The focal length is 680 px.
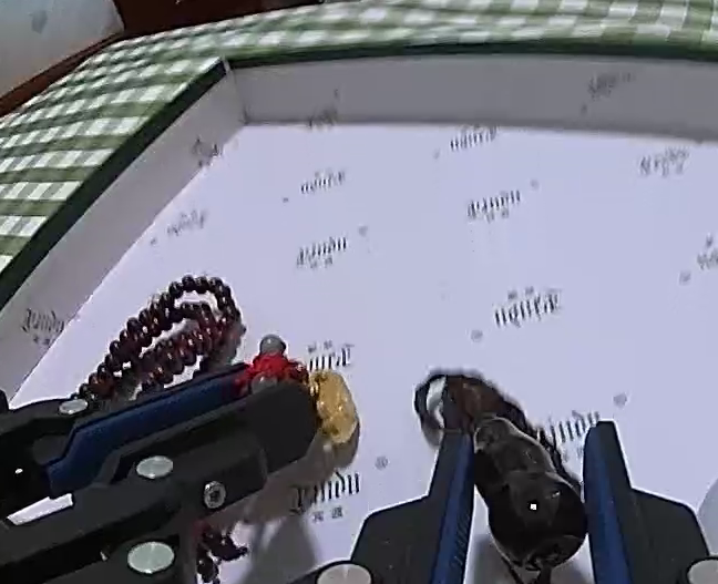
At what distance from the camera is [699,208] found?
18.6 cm

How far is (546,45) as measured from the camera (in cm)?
22.0

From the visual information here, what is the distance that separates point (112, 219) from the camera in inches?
10.45

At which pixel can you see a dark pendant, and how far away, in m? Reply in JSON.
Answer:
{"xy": [527, 499], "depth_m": 0.110}

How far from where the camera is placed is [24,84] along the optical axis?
2.32 m

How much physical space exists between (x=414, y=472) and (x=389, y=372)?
3.3cm

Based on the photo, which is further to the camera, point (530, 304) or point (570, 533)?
point (530, 304)

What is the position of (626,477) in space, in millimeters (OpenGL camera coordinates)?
(40, -29, -96)

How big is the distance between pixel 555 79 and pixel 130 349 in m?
0.17

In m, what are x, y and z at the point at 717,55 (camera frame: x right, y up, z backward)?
(0.113, 0.078, -0.188)

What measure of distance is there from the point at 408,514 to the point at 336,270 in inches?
5.03

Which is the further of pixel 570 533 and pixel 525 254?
pixel 525 254

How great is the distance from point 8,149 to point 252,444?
0.42 metres

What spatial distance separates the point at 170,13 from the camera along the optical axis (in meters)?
2.00

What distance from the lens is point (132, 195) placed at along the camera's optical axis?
273 millimetres

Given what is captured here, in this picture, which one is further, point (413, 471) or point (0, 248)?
point (0, 248)

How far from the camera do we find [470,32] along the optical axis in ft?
1.12

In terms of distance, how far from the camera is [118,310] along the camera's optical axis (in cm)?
24.5
